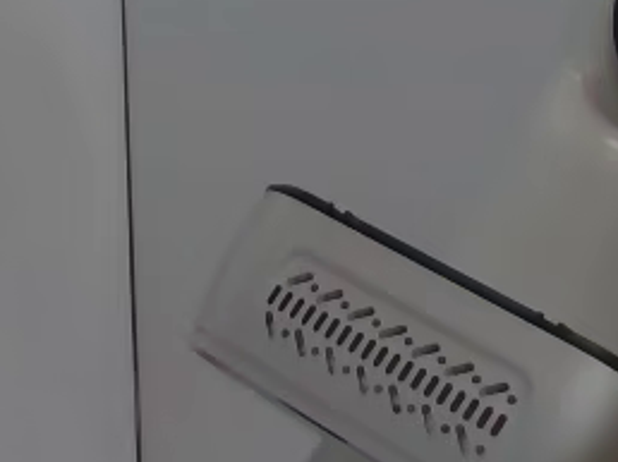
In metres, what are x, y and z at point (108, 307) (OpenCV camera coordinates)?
(-0.133, 0.052, 0.968)

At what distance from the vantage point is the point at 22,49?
0.869 meters

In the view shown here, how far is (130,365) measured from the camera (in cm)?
99.8

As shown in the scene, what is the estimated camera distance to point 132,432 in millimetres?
998

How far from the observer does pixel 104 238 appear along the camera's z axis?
0.967 metres

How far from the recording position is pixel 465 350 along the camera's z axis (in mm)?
406

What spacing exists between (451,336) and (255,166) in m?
0.587

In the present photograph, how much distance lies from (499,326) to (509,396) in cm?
1.9

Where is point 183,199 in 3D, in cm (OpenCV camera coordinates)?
(-8.6, -2.1, 99.8)

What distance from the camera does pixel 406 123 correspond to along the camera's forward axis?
96.0cm

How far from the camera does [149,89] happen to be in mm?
1001

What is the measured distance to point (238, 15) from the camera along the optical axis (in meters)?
0.985

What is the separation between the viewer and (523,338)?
0.405 m

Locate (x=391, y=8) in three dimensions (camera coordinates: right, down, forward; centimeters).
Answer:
(5.4, -14.6, 96.0)
